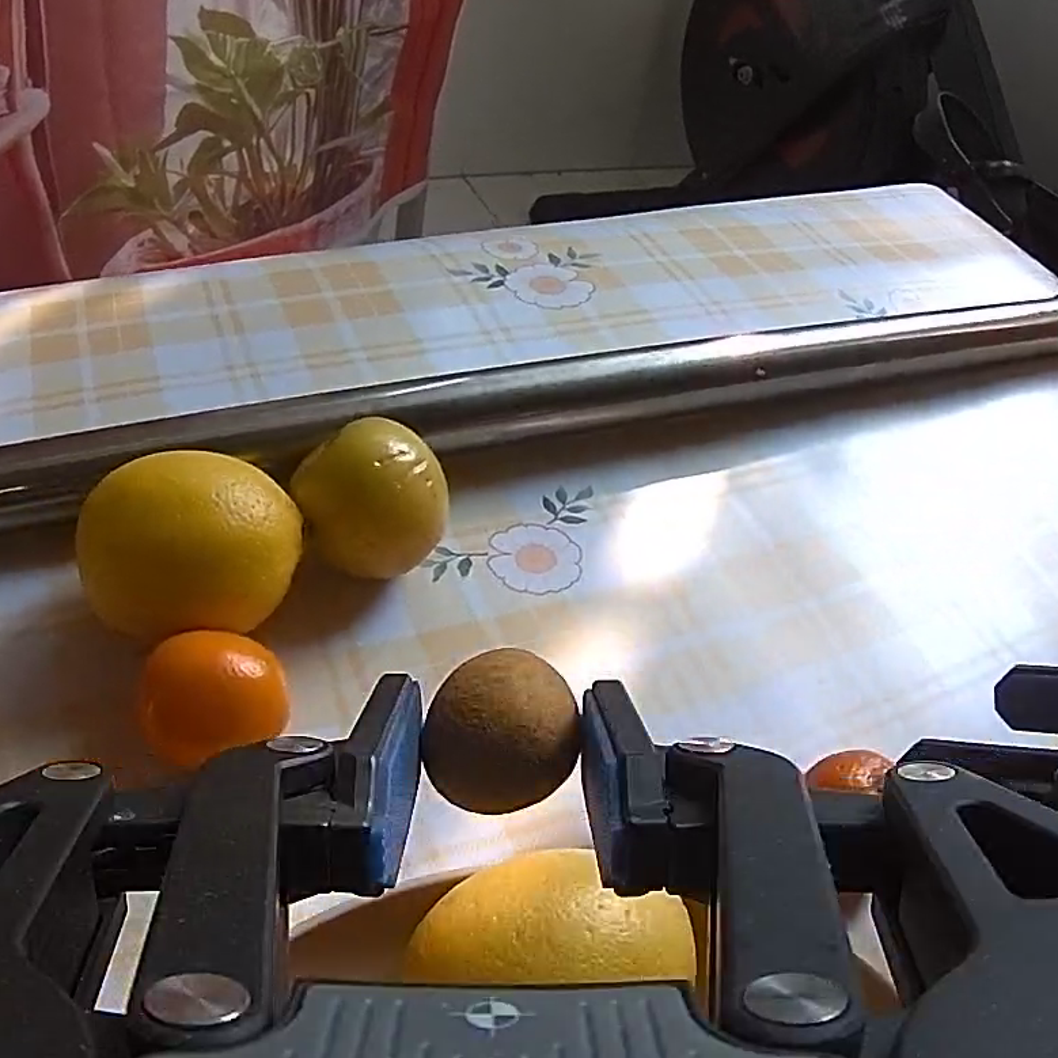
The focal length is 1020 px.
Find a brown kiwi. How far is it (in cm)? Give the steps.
Pixel: (499, 731)
Edge pixels: (501, 648), (501, 814)
Apparent size = 814 - 648 = 166 px
Physical size ≈ 2.4 cm
Depth = focal length × physical size / apparent size = 1020 × 2.4 / 166 = 14.7 cm
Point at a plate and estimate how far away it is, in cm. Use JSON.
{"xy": [351, 940], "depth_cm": 20.0}
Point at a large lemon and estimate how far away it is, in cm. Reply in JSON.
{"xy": [553, 918], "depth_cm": 17.9}
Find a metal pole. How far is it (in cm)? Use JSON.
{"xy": [649, 370], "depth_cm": 36.5}
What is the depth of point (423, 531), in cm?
29.3
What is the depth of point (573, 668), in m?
0.29
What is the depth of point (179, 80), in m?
0.74
